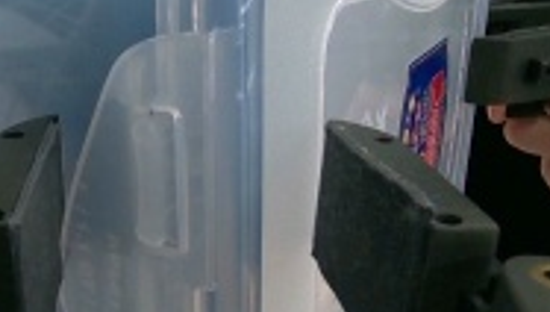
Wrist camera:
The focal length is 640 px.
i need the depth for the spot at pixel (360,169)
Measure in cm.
About 9.8 centimeters from the camera.

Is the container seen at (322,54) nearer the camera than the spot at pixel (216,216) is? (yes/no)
No

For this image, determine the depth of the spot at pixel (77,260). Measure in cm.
The spot at pixel (77,260) sits about 12.4 centimeters away.

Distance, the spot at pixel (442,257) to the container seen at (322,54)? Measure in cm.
Looks like 6.5 centimeters.

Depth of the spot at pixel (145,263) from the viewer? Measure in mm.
About 111 millimeters.

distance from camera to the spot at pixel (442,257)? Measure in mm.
I'd say 81 millimeters.

